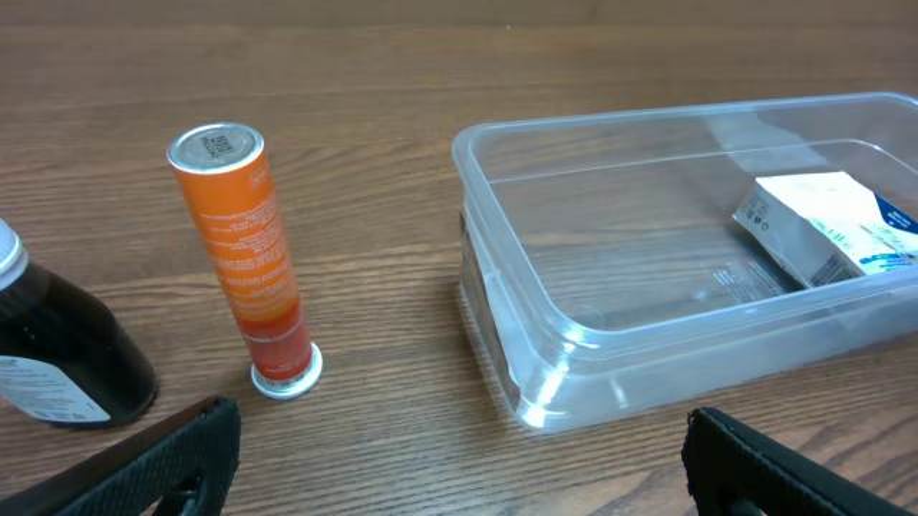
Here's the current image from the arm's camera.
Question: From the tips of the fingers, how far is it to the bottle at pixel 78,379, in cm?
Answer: 17.1 centimeters

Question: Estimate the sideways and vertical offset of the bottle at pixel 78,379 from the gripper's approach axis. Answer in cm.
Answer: 14.9 centimeters to the left and 4.9 centimeters down

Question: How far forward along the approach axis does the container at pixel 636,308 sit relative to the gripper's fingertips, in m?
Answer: 0.175 meters

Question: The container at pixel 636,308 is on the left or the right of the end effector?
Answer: right

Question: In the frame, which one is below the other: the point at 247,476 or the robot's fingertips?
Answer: the point at 247,476

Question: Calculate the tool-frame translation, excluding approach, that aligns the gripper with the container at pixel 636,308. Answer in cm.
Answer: 10.8 centimeters to the right and 8.2 centimeters down

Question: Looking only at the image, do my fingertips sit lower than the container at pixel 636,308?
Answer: yes

